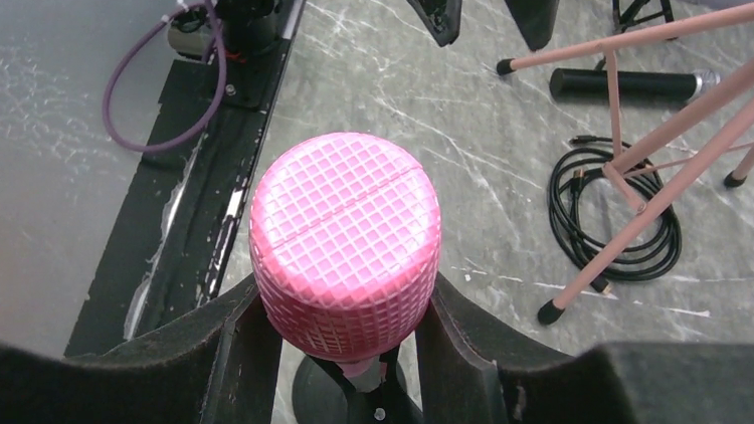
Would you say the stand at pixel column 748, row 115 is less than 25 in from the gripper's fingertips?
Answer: Yes
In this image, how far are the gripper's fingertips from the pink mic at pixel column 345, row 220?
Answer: My estimate: 6 cm.
